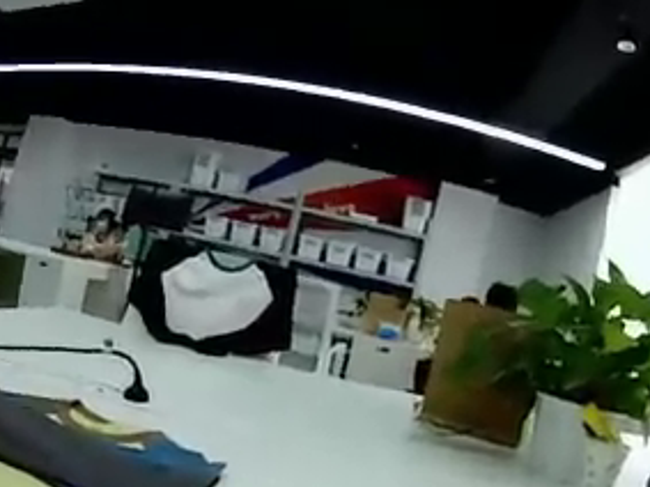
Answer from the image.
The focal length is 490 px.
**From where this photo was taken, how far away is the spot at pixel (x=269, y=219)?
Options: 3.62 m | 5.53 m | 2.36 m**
5.53 m

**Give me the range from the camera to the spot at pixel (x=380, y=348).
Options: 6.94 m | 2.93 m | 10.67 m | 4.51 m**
2.93 m

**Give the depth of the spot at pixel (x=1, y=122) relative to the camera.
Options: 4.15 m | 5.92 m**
5.92 m

